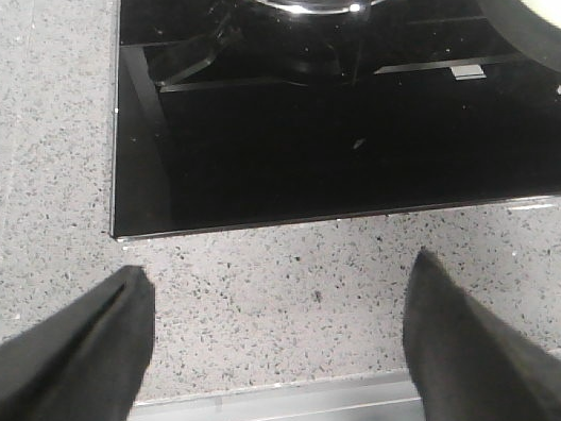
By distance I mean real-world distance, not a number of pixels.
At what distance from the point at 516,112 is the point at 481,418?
0.949 feet

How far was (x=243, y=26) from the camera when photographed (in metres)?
0.360

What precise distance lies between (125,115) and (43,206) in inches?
2.89

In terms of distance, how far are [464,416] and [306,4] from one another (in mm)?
322

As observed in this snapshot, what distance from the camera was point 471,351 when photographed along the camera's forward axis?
0.297ft

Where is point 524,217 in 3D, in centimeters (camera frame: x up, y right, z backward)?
(-0.4, 14.2, -30.5)

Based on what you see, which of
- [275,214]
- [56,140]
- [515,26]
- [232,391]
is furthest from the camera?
[515,26]

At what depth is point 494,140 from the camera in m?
0.321

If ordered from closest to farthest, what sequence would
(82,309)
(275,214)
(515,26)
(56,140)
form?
(82,309), (275,214), (56,140), (515,26)

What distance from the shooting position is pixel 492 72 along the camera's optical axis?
34.3 cm

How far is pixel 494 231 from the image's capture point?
0.992 feet

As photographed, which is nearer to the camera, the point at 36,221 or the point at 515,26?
the point at 36,221

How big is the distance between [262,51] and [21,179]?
17.0 centimetres

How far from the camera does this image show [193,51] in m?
0.351

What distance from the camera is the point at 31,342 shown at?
80 millimetres

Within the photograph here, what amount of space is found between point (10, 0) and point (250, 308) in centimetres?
28.3

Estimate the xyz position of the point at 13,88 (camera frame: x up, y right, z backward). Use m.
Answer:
(0.079, -0.172, -0.341)

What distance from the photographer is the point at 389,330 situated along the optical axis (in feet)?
0.912

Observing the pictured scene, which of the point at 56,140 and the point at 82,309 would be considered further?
the point at 56,140

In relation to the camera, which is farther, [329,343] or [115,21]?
[115,21]

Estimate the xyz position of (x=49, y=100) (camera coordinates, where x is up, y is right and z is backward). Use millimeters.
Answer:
(70, -148, -338)

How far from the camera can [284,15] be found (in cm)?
36.3

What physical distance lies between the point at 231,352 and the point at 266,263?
2.00 inches
